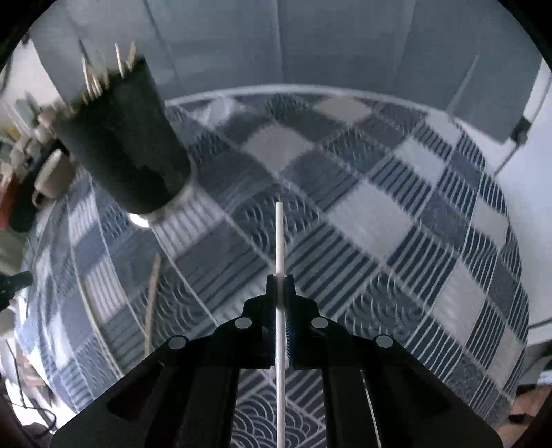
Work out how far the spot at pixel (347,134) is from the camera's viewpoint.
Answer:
About 27 cm.
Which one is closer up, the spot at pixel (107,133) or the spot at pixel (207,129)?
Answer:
The spot at pixel (107,133).
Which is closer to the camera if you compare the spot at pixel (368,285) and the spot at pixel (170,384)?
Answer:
The spot at pixel (170,384).
